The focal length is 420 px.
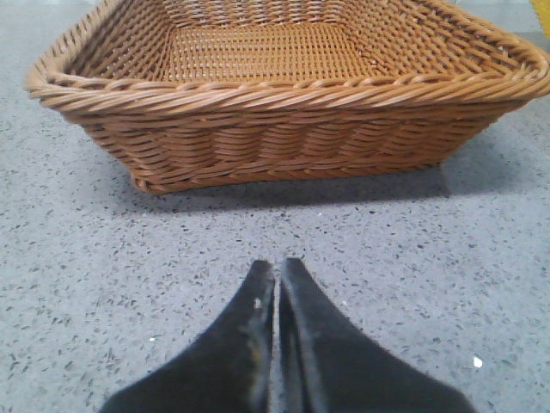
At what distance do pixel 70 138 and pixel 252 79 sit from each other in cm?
13.7

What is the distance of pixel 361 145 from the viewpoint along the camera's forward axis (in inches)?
8.32

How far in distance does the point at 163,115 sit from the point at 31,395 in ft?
0.345

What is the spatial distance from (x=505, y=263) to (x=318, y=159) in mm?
97

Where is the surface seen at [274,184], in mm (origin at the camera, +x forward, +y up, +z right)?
(232, 3, -1)

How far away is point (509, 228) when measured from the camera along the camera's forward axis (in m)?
0.206

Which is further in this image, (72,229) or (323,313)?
(72,229)

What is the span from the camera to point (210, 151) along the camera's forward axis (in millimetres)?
202

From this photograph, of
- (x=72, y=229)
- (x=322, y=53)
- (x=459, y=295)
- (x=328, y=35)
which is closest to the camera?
(x=459, y=295)

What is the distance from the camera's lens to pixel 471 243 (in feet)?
0.644

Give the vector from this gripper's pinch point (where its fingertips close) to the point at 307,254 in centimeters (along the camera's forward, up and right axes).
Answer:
(7.3, 0.4, 1.5)

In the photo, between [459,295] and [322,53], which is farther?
[322,53]

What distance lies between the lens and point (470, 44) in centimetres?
25.5

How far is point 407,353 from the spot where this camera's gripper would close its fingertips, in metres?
0.063

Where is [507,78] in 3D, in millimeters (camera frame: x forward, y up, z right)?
(186, 48, 101)

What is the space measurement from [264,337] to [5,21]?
0.584m

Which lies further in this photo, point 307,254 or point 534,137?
point 534,137

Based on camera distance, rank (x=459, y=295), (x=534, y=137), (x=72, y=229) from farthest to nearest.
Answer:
(x=534, y=137) → (x=72, y=229) → (x=459, y=295)

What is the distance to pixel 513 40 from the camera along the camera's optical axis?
224 mm

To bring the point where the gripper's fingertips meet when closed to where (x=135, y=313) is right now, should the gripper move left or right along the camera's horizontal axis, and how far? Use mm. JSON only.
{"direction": "left", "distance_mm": 53}

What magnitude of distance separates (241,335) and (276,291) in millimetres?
74

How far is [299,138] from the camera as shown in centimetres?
20.1

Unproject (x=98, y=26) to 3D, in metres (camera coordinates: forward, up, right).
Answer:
(0.253, 0.097, -0.105)

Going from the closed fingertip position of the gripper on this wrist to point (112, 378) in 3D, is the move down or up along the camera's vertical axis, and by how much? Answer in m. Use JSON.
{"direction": "down", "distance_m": 0.030}

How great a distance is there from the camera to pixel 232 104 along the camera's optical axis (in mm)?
166

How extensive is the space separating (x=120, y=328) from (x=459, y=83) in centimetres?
16.5

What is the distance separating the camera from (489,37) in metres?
0.238
